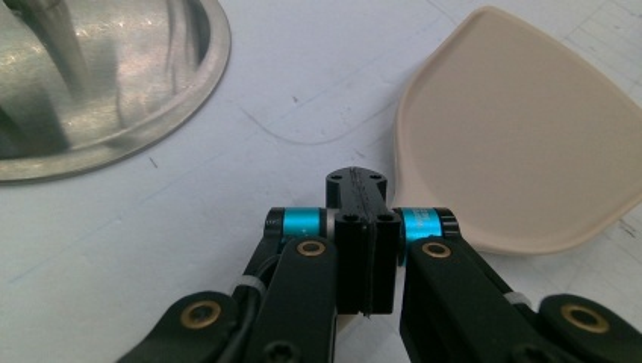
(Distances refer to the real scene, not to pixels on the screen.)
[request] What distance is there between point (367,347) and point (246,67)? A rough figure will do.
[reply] 13 cm
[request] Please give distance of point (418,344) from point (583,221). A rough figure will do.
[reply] 12 cm
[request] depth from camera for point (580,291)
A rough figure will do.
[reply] 13 cm
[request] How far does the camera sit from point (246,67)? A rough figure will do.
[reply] 16 cm
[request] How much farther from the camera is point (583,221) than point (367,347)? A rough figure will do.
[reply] 3 cm
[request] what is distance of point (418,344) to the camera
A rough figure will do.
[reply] 7 cm
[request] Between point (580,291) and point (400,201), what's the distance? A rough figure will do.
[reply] 8 cm
